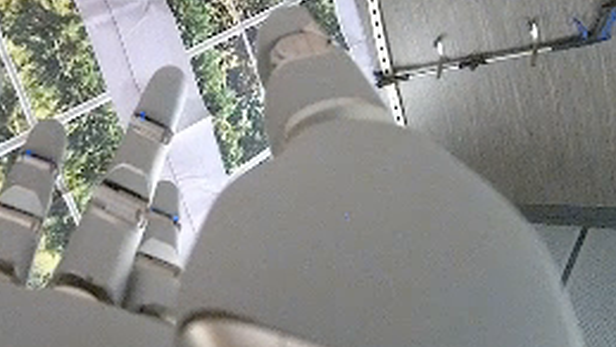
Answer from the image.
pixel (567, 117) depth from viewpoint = 203.4 cm
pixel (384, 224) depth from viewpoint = 6.0 cm
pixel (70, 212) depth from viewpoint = 62.1 cm
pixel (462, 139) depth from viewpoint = 229.0 cm
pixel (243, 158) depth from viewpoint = 86.7 cm
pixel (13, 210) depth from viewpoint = 12.2 cm
